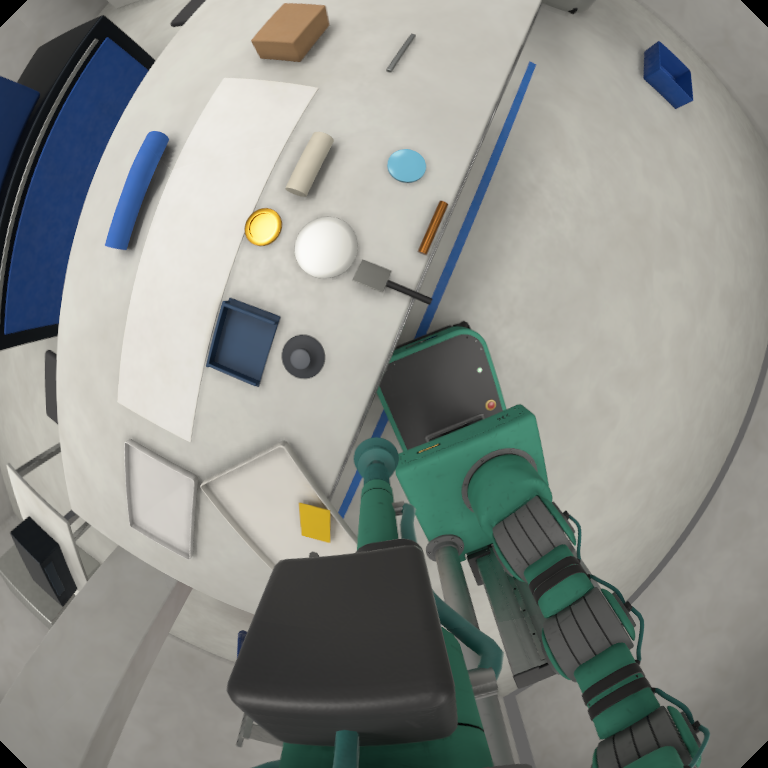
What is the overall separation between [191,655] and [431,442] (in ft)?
13.516

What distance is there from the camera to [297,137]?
0.566 metres

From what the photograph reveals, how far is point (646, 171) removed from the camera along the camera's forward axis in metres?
1.192

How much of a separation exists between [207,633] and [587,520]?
374.8 cm

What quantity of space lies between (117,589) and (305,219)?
2.173m

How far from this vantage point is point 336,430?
0.756 meters

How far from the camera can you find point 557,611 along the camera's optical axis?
28.8 cm

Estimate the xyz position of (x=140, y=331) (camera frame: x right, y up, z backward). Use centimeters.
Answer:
(-66.2, 14.3, -67.3)

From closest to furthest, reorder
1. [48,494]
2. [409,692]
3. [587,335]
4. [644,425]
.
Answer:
[409,692] < [587,335] < [644,425] < [48,494]

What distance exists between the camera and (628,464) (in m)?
1.720

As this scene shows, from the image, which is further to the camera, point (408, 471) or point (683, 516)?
point (683, 516)

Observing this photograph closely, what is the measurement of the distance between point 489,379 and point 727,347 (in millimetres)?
2476

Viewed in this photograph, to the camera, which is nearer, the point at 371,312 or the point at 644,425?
the point at 371,312

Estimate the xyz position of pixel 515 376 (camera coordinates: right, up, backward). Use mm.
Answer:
(680, 39, -1537)

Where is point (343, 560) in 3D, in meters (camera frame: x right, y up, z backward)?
(-0.008, -0.034, -0.055)

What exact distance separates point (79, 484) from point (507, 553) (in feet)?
4.937

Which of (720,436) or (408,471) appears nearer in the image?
(408,471)

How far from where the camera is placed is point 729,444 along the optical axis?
176.2 centimetres

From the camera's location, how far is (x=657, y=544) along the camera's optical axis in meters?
2.019

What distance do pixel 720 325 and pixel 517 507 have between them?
8.955ft

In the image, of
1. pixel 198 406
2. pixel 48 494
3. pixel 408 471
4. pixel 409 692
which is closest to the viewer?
pixel 409 692

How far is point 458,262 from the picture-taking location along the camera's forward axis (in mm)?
1386

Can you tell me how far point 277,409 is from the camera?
0.740m
